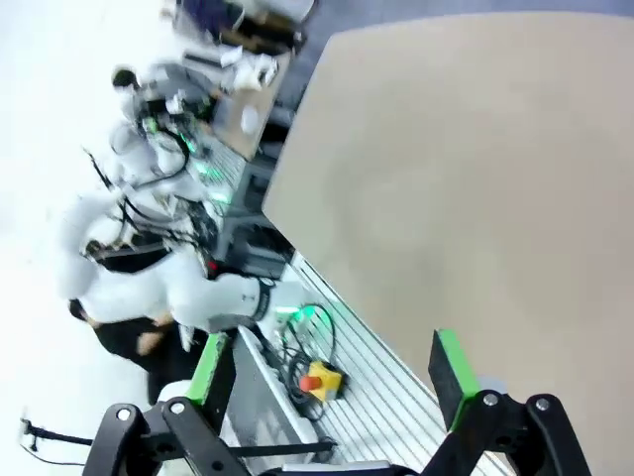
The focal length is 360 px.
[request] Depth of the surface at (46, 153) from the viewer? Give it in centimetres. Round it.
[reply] About 312 centimetres.
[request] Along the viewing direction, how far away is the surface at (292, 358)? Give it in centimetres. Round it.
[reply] About 99 centimetres.
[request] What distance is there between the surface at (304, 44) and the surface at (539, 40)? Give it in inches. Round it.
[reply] About 149 inches.
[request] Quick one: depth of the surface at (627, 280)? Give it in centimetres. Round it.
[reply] About 27 centimetres.
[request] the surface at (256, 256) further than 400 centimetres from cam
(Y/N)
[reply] N.
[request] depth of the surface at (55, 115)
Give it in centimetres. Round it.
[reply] About 301 centimetres.
